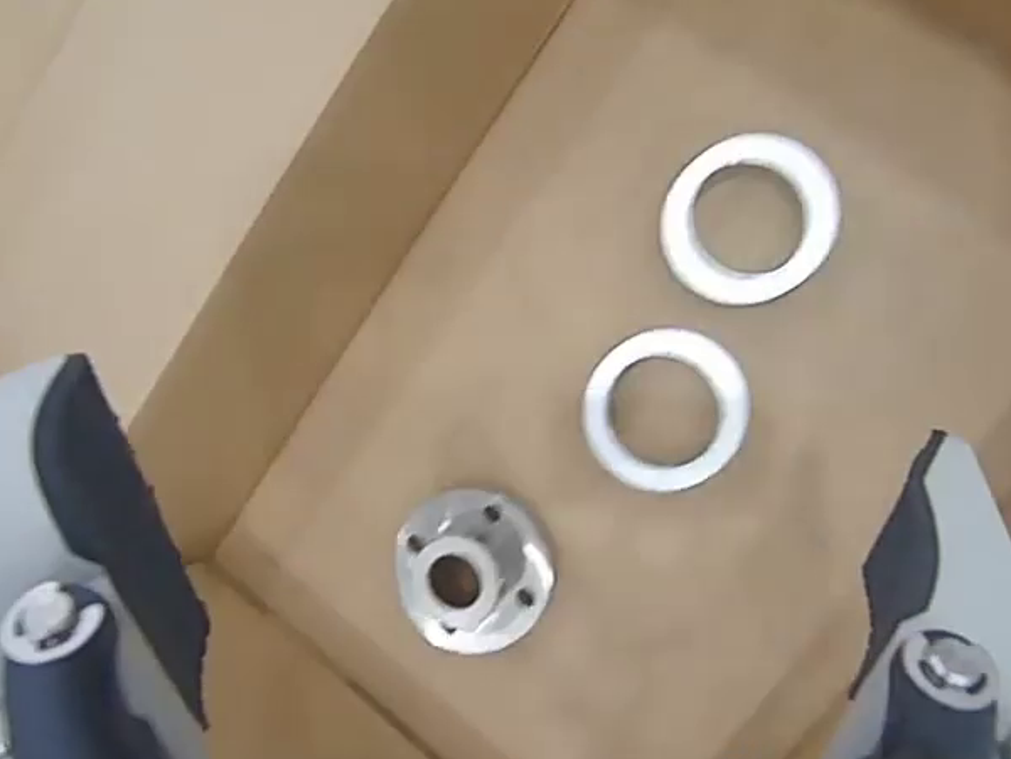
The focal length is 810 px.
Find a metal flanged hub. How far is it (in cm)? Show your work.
Pixel: (476, 559)
Edges: (476, 489), (476, 653)
Apparent span = 653 - 489 = 164 px
True span ≈ 5.3 cm
Distance = focal length · true span / apparent span = 810 · 5.3 / 164 = 26.2 cm
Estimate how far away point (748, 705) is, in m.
0.255
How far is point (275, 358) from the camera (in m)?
0.272
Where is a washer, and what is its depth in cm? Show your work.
Pixel: (797, 164)
Edges: (661, 220), (839, 220)
Apparent span = 839 - 661 = 178 px
True span ≈ 5.2 cm
Distance = focal length · true span / apparent span = 810 · 5.2 / 178 = 23.7 cm
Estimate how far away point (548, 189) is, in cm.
27.0
